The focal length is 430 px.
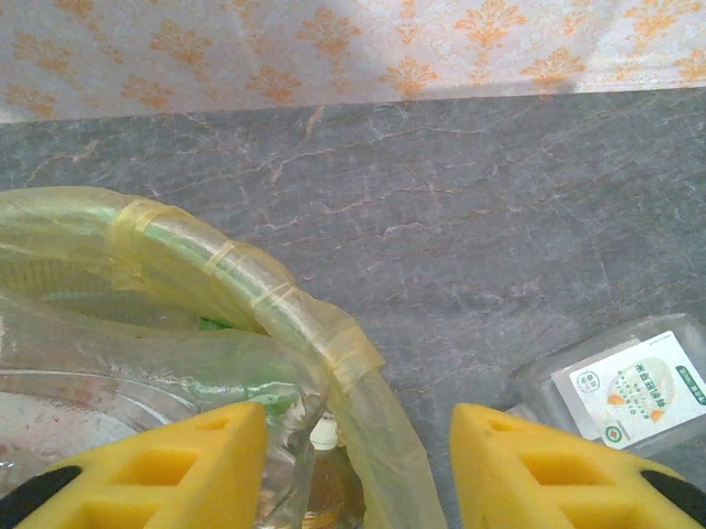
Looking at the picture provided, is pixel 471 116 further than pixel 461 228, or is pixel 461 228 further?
pixel 471 116

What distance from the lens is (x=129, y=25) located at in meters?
0.387

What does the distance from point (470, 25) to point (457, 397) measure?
0.329 meters

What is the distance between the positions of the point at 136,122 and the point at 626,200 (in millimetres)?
540

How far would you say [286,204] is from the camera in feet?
1.484

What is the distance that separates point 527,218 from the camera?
420mm

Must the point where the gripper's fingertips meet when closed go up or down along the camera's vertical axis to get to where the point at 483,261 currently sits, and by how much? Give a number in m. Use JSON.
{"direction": "up", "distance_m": 0.034}

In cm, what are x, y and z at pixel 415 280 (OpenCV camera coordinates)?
(5.5, 1.9, 41.4)

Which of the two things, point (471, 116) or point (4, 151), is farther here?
point (4, 151)

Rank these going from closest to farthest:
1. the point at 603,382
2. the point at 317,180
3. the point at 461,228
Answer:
the point at 603,382
the point at 461,228
the point at 317,180

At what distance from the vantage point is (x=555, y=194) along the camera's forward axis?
424 millimetres

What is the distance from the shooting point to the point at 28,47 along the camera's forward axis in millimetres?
415

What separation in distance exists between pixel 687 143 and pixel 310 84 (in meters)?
0.387

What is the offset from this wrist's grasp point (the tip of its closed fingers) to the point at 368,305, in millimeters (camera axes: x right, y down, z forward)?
(11, 8, 318)

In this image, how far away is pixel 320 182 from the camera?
0.456 m

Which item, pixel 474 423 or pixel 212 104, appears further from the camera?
pixel 212 104

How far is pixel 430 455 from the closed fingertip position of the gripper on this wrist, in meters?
0.310

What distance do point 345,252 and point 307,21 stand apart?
213 millimetres

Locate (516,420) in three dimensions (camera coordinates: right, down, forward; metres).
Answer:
(0.030, 0.030, 0.081)

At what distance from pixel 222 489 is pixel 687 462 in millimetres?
421

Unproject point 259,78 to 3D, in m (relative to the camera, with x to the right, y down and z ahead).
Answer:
(-0.102, -0.190, 0.447)

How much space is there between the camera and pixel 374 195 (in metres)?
0.445

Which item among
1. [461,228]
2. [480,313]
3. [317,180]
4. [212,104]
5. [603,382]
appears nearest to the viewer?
[603,382]

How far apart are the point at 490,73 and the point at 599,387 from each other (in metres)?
0.311

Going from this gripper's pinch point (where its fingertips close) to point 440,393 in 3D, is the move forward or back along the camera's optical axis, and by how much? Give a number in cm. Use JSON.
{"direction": "forward", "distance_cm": 28.7}

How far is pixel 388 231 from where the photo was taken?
1.415ft

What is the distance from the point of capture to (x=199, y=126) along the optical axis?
494 mm
